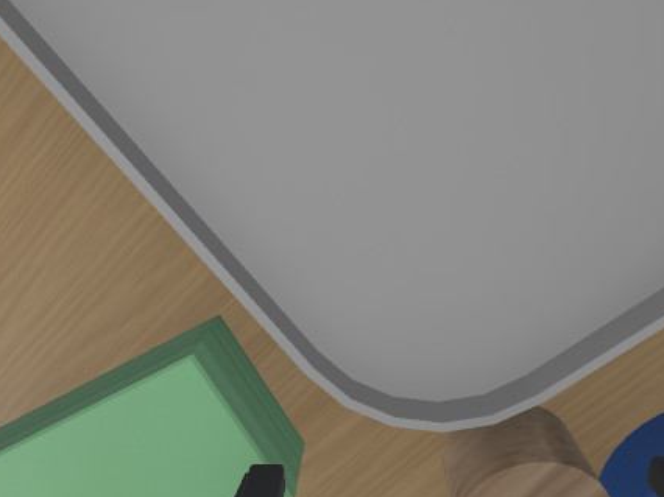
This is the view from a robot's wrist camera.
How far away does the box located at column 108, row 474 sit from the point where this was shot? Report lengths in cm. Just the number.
12.6
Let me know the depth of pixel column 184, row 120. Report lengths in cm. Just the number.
12.5
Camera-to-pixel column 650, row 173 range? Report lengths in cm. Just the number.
12.2
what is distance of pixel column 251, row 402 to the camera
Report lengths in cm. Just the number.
13.1
